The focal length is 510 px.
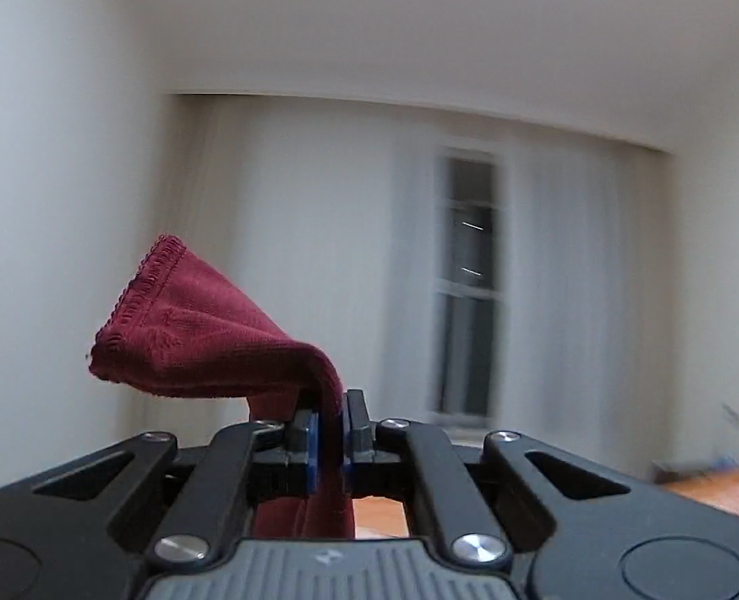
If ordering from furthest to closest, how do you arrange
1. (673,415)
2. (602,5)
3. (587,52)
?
(673,415)
(587,52)
(602,5)

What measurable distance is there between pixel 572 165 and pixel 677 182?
0.760 meters

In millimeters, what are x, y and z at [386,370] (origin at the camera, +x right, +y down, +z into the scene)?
(95, 380, 2703)

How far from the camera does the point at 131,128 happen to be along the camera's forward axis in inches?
89.54

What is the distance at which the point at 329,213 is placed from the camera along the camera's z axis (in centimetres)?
280.3

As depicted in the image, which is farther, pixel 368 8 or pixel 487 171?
pixel 487 171

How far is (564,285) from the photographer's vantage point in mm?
2827

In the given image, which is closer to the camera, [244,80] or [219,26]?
[219,26]

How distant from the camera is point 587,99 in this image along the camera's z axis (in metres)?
2.682

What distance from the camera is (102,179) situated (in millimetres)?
2059

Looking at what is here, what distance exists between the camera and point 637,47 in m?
2.167

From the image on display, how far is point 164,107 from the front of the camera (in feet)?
8.654

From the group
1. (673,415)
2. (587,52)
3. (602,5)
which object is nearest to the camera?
(602,5)

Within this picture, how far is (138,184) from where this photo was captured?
247.6 centimetres

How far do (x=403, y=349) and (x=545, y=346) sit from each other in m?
0.826

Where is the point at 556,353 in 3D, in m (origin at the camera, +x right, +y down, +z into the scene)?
(1.077, 0.313, 2.763)

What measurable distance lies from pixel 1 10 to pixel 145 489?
1.771 m

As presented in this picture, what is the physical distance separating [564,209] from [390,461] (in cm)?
308.8

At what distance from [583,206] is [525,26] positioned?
118.4 cm

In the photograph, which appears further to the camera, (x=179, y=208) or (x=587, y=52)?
(x=179, y=208)

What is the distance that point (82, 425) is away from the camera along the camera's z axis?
6.769ft

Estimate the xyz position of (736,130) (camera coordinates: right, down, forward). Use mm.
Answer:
(2076, -906, 2156)

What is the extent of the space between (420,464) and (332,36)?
2742 mm
